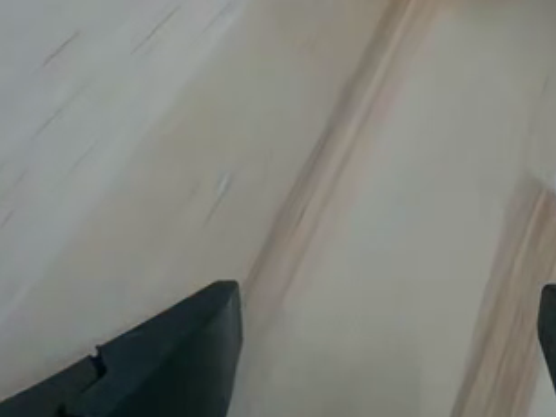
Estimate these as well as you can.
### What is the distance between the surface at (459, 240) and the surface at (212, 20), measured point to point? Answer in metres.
0.076

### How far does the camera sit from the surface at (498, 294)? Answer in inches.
5.5

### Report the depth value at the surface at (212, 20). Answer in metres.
0.129

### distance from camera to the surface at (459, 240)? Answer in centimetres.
14.0

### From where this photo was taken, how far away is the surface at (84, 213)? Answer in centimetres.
10.6

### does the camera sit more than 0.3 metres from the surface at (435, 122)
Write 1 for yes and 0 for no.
0

